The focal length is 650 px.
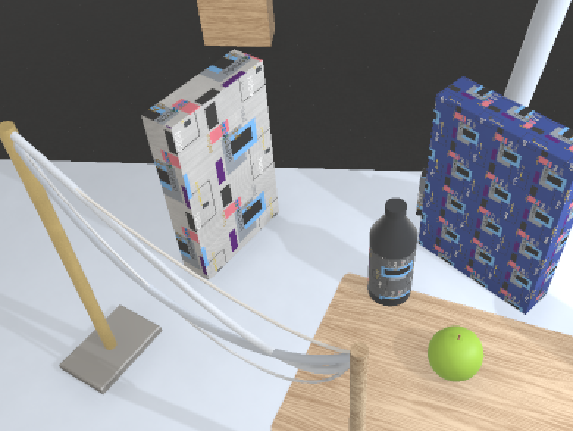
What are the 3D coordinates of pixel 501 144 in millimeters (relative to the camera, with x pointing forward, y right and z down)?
(827, 278, -91)

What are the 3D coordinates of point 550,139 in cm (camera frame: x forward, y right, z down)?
(79.2, 32.8, -9.5)

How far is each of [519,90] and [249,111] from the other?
1.302ft

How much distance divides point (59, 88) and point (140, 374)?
2034mm

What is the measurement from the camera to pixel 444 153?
919mm

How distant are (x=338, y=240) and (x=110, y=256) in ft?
1.497

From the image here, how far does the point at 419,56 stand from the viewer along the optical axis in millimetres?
2736

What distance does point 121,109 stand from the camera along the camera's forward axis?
2587 millimetres

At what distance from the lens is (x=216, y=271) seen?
3.491 ft

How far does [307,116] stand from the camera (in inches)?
97.92

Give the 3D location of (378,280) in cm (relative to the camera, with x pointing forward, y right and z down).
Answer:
(96.0, 13.7, 9.7)

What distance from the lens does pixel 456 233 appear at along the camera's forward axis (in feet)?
3.248

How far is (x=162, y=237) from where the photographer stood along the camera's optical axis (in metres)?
1.132

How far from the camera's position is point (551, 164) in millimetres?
780

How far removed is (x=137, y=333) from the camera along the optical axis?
97.5cm
